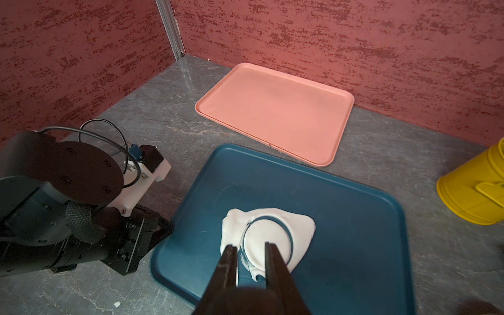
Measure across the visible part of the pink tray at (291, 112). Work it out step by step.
Actual size ≈ 38.4 cm
Edges: (213, 87), (342, 132)
Apparent size = √((342 - 213)² + (132 - 87)²) = 137 px
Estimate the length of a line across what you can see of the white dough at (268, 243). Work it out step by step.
Actual size ≈ 14.2 cm
Edges: (221, 240), (307, 247)
Apparent size = √((307 - 221)² + (247 - 240)²) = 86 px
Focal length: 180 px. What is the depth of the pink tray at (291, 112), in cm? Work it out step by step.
Distance = focal length × actual size / apparent size = 180 × 38.4 / 137 = 50.5 cm
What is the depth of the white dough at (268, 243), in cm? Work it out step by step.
Distance = focal length × actual size / apparent size = 180 × 14.2 / 86 = 29.7 cm
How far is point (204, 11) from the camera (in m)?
0.564
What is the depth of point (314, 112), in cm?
47.2
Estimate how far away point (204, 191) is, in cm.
35.4
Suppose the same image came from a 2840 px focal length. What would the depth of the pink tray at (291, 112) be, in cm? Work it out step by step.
Distance = focal length × actual size / apparent size = 2840 × 38.4 / 137 = 796.0 cm
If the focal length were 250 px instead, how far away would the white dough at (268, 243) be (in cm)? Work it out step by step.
Distance = focal length × actual size / apparent size = 250 × 14.2 / 86 = 41.3 cm
